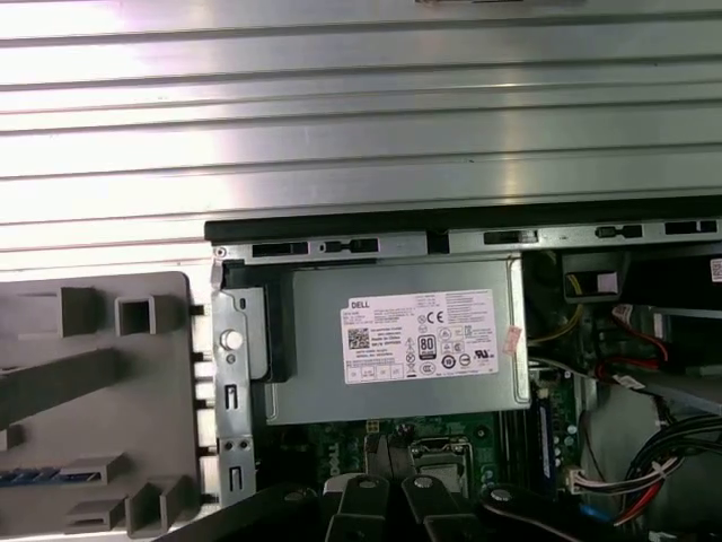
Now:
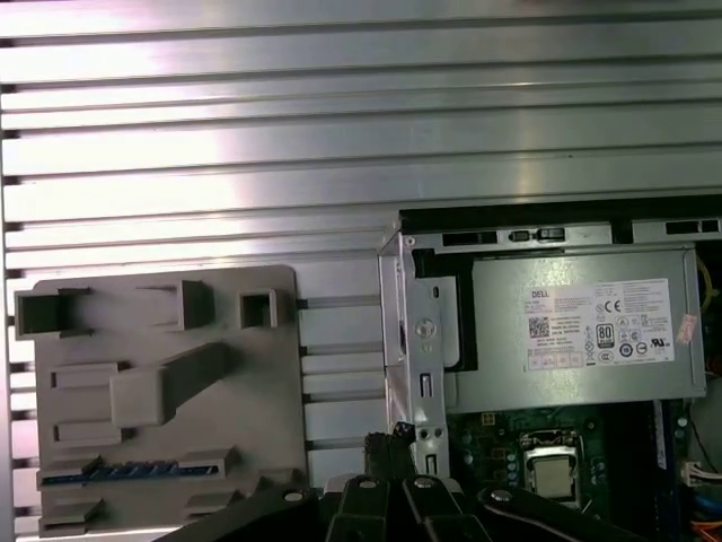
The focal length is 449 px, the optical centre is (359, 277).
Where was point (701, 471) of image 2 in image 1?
[584, 479]
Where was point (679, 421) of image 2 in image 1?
[569, 429]
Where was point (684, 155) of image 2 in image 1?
[582, 160]
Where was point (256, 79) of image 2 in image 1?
[150, 85]
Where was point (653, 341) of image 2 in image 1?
[477, 353]
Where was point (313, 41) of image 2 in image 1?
[207, 46]
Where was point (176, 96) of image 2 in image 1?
[70, 102]
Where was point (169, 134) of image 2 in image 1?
[63, 141]
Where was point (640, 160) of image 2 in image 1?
[537, 165]
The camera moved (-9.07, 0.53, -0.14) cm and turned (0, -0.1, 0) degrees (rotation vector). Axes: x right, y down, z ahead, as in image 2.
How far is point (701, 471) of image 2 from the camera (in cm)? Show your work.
In image 1: (584, 479)
Lens distortion: small
With the camera's turn undone = (584, 479) rotated by (0, 0.1, 0) degrees = (585, 479)
Shift in x = 585 - 701 = -116 px
Pixels from centre = 585 - 359 = 226 px
Depth = (focal length * move right - pixels from centre * move ahead) / shift = (449 * (-9.07) - 226 * (-0.14)) / (-116) = (-4072.43 - (-31.64)) / (-116) = -4040.79 / (-116) = 34.8 cm
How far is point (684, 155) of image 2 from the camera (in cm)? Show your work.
In image 1: (582, 160)
Lens distortion: small
With the camera's turn undone = (582, 160) rotated by (0, 0.1, 0) degrees = (583, 160)
Shift in x = 583 - 684 = -101 px
Pixels from centre = 583 - 359 = 224 px
Depth = (focal length * move right - pixels from centre * move ahead) / shift = (449 * (-9.07) - 224 * (-0.14)) / (-101) = (-4072.43 - (-31.36)) / (-101) = -4041.07 / (-101) = 40.0 cm
